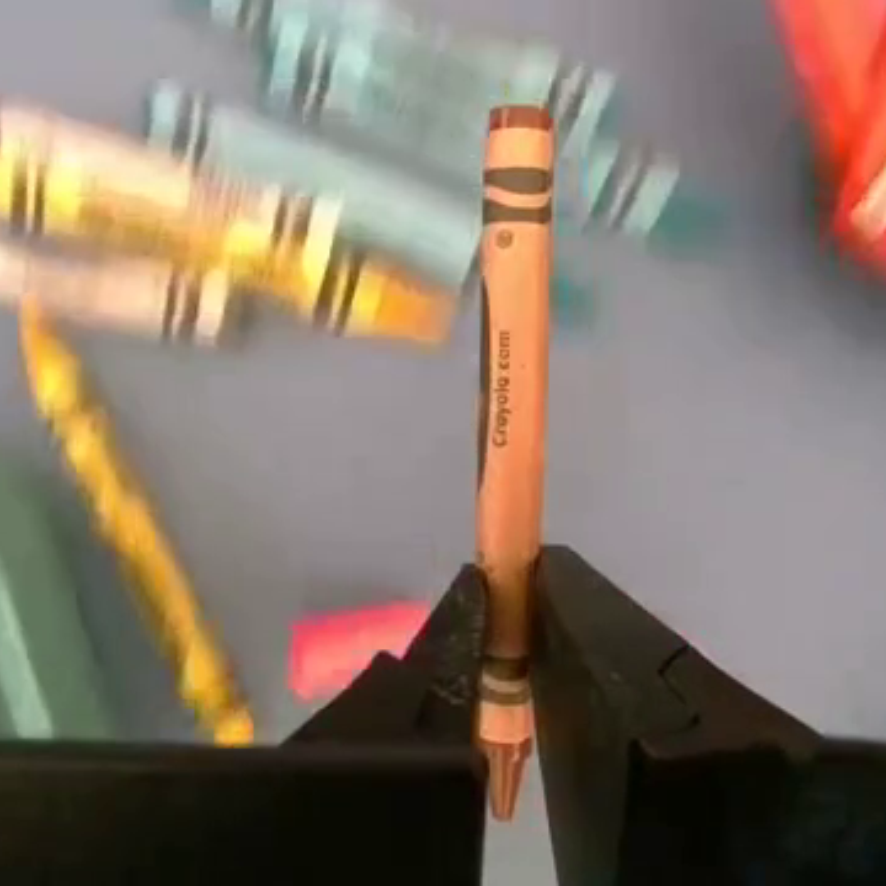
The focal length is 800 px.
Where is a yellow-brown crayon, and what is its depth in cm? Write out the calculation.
Position in the image: (520, 146)
Edges: (500, 818), (520, 107)
Span in pixels = √((520 − 500)² + (818 − 107)²) = 711 px
Physical span ≈ 8.5 cm
Distance = focal length × physical span / span in pixels = 800 × 8.5 / 711 = 9.6 cm
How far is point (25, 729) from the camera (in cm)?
11.6
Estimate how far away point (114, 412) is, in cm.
15.2
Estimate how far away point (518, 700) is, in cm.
8.9
